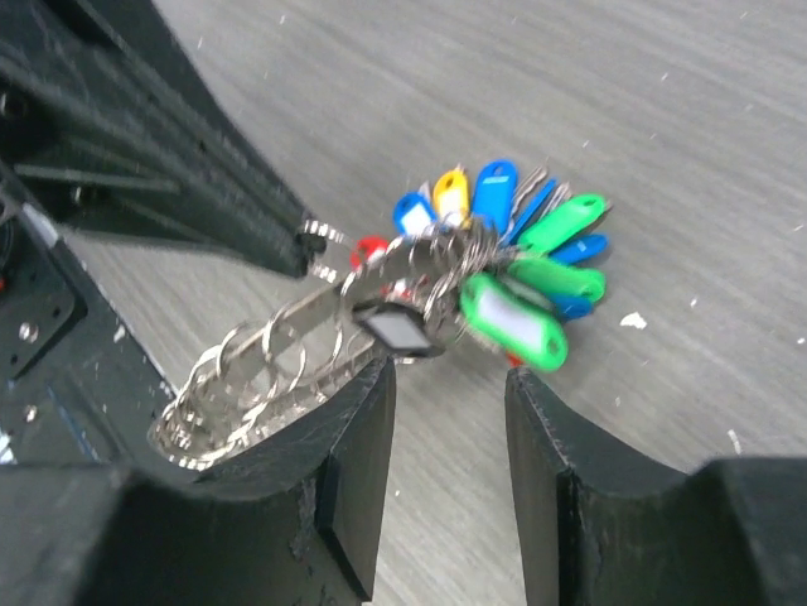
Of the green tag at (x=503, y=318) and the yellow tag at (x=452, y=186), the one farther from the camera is the yellow tag.
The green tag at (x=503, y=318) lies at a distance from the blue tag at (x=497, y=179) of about 0.124 meters.
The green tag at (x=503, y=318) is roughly 0.016 meters across.
